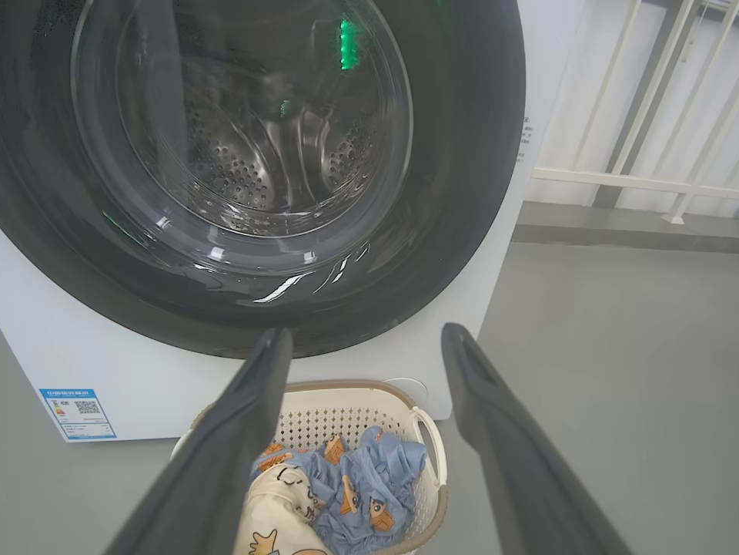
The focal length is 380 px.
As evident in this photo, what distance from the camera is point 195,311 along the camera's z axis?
1.314 feet

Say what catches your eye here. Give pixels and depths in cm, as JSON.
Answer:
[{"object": "steel drum", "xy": [245, 155], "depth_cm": 39.9}]

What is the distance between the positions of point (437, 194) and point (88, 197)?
0.33 meters

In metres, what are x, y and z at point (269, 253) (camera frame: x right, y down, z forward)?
(-0.115, -0.028, 0.439)

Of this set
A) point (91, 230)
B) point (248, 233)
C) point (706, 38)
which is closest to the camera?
point (91, 230)

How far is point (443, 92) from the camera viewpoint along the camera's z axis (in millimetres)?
323

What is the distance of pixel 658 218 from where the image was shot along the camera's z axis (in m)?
1.46

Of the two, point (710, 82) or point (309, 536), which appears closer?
point (309, 536)

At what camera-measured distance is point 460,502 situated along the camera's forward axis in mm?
535

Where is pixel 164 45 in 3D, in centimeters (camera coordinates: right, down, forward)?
(-17.8, -20.1, 32.0)

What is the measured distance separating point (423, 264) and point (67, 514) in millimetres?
542

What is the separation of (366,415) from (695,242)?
152.3cm

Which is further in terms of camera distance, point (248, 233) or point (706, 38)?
point (706, 38)

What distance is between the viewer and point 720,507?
556 millimetres

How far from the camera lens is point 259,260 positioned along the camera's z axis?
435 mm

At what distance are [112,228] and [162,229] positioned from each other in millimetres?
44

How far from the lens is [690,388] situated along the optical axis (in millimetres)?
771

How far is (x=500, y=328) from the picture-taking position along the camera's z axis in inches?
34.82
